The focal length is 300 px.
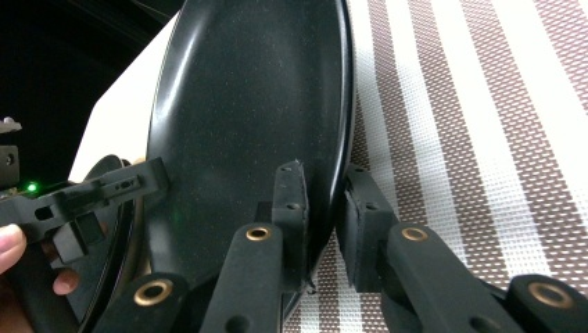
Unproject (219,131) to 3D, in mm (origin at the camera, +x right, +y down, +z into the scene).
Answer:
(-50, -24, 203)

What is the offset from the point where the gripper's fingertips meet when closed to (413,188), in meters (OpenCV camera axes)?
(0.043, 0.003, 0.018)

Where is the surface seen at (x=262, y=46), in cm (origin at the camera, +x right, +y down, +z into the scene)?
(-1.8, -7.0, 17.5)

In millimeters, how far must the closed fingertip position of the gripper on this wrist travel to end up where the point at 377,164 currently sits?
47

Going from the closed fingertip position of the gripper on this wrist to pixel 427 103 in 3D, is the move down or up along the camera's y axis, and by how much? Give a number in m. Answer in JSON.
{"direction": "up", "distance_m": 0.035}

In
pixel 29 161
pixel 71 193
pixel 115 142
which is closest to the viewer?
pixel 71 193

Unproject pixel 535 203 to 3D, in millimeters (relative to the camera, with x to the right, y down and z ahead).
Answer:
(81, 12, 100)

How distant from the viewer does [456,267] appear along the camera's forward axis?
5.7cm

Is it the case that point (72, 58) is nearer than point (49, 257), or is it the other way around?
point (49, 257)

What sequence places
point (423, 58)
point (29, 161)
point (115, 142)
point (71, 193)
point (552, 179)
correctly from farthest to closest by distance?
point (29, 161), point (115, 142), point (71, 193), point (423, 58), point (552, 179)

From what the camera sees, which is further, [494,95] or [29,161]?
[29,161]

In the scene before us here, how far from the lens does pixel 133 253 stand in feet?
0.837

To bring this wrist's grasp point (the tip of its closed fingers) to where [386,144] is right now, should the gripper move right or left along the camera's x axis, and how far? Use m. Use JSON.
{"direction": "right", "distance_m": 0.036}

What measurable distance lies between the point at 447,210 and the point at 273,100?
0.099 meters

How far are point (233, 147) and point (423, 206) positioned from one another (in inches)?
4.50

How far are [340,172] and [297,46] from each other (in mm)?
81

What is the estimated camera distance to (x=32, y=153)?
4.071 feet

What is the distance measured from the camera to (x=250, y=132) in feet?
0.578

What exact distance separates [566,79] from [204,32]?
0.214 meters

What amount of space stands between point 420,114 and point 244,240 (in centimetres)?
10.7

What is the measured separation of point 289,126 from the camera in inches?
5.62

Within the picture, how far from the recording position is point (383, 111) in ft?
0.502

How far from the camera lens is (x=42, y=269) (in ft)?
0.690

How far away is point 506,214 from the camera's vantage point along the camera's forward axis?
0.105 m

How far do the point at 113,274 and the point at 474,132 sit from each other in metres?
0.268

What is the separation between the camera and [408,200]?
0.426 ft
